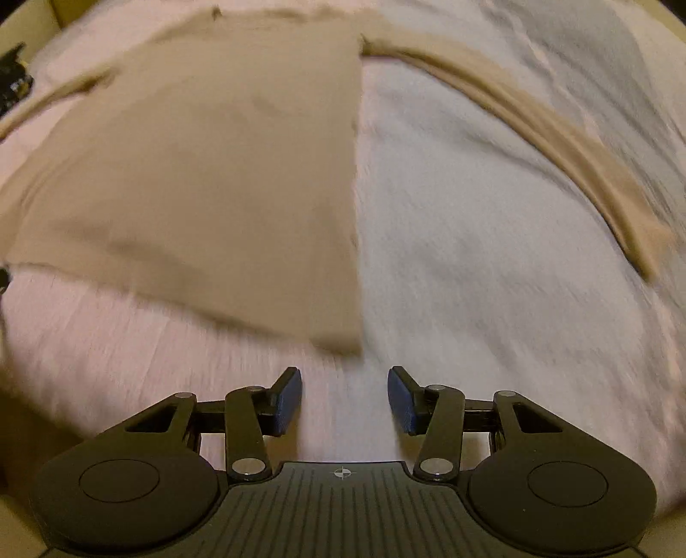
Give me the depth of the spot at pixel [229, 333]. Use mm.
The depth is 163 millimeters.

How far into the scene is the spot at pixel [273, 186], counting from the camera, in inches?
Approximately 7.8 inches.

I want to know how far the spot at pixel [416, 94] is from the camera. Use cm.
24.7 centimeters, roughly.

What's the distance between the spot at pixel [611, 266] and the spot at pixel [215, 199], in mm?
Close to 298 millimeters.

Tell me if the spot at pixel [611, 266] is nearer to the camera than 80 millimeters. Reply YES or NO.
NO

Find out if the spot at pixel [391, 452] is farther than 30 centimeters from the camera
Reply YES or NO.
NO

